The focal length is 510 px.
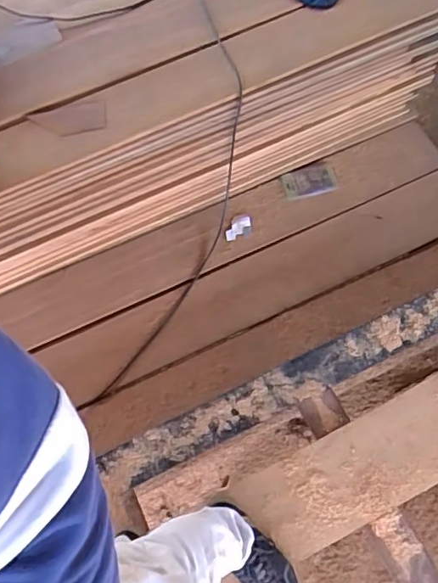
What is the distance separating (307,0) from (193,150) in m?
0.529

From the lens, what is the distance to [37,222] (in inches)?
53.95

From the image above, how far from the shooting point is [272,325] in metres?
1.397

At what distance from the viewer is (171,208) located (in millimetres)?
1501

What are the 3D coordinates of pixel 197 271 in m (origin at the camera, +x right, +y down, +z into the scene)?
(-0.062, -0.059, 1.479)

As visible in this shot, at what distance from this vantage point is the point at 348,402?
2.126 m

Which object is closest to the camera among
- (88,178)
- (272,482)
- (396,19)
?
(272,482)

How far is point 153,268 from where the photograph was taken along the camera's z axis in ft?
4.866

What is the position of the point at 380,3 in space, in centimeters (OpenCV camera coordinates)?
(45.1, -80.3, 141.0)

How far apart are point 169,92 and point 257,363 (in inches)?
29.65

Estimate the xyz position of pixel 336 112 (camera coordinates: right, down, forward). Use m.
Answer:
(0.342, -0.522, 1.482)

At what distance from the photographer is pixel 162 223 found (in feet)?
5.016

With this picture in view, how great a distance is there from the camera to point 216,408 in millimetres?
1224

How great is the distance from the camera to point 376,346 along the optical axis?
4.105ft

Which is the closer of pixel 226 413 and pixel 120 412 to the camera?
pixel 226 413

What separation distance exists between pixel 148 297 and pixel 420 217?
0.821 meters

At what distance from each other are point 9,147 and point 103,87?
284mm

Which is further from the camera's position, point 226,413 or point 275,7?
point 275,7

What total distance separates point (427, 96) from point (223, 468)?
2.039 meters

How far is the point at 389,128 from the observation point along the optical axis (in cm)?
160.8

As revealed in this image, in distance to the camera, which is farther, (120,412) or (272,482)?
(120,412)

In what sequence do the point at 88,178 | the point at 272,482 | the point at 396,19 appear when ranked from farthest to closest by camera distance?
the point at 396,19
the point at 88,178
the point at 272,482

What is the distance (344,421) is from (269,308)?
36.6 cm
